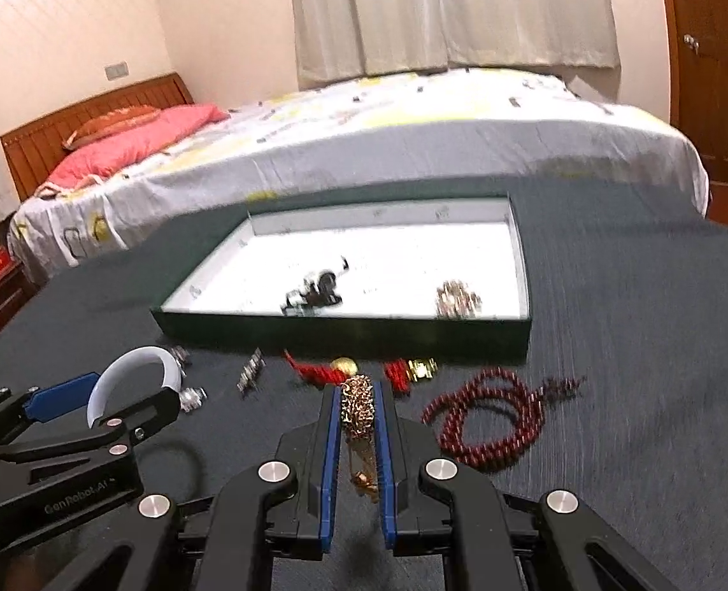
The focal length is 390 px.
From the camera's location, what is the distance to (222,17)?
1.761 meters

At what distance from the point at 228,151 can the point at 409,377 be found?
768mm

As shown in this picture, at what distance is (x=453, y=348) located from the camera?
0.261 meters

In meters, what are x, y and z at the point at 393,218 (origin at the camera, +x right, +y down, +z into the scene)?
(0.034, -0.089, 0.442)

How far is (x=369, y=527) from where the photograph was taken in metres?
0.176

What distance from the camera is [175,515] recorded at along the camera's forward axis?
0.201 feet

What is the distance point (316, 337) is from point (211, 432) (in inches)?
4.12

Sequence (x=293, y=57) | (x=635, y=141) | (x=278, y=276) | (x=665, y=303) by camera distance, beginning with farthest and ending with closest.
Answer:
1. (x=293, y=57)
2. (x=635, y=141)
3. (x=278, y=276)
4. (x=665, y=303)

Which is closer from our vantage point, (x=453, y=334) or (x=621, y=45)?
(x=453, y=334)

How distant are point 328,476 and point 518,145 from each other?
62.2 cm

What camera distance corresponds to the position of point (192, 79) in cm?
202.6

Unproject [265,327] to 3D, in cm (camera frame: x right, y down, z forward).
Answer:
(-7.7, 2.5, 29.8)

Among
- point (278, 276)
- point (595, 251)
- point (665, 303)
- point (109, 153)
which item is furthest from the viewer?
point (109, 153)

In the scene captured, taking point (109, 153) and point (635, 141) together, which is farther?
point (109, 153)

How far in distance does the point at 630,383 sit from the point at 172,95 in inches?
101.37

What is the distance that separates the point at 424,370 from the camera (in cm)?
25.6

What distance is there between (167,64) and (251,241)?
2313 millimetres

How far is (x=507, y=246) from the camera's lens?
0.368m

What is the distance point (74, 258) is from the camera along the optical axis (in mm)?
987

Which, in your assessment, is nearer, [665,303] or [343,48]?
[665,303]

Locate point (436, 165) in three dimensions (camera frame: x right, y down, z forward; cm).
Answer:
(12.1, -21.6, 62.1)

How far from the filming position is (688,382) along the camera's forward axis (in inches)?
7.53

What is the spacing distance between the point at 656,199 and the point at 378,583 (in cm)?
57.8
